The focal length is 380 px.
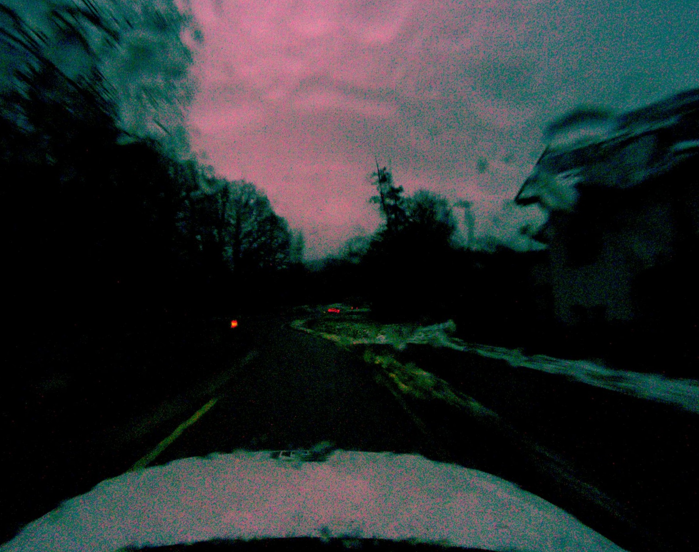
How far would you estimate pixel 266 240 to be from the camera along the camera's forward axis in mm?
72562

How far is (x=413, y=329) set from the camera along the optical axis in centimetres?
2435

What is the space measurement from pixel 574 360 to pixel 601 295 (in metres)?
6.57

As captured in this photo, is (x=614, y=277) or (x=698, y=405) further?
(x=614, y=277)

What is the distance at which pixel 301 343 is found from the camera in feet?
56.8

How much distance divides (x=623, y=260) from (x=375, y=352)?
30.3 ft

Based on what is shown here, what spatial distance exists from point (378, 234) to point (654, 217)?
22.9m

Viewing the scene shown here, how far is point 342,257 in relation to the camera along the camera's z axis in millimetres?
48947

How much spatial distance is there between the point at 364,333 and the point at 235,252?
2205 inches

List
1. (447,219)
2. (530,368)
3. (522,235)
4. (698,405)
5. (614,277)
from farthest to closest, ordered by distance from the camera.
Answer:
(447,219)
(522,235)
(614,277)
(530,368)
(698,405)

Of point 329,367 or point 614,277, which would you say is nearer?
point 329,367

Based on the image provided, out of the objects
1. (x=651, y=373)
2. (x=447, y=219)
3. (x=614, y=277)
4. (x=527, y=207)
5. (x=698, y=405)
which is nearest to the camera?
(x=698, y=405)

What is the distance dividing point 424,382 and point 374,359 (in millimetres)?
4725

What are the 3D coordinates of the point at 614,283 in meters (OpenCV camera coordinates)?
(9.45, 0.36, 15.33)

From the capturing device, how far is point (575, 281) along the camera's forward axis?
1743cm

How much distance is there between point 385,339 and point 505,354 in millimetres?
8300

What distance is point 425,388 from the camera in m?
7.15

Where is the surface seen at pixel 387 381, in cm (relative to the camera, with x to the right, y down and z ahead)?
(80, 223, 821)

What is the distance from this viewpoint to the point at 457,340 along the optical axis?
54.0 ft

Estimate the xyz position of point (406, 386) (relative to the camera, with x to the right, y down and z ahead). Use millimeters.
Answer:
(1102, 2166, 7621)

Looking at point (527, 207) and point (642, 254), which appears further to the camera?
point (527, 207)

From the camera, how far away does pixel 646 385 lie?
23.1 feet

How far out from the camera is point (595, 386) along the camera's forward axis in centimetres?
714
